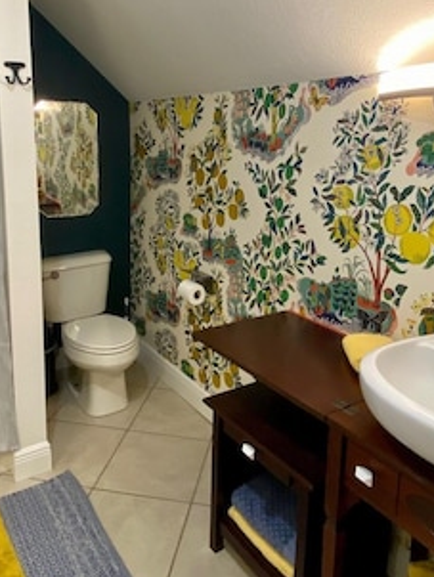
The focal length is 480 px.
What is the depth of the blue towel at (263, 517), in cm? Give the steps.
Endpoints: (231, 495), (296, 559)
Real span: about 27.4 cm
Span in the image = sqrt((296 - 231)^2 + (559 - 495)^2) = 91 px
Distance from the camera = focal length * real span / span in the image = 480 * 27.4 / 91 = 144.5 cm
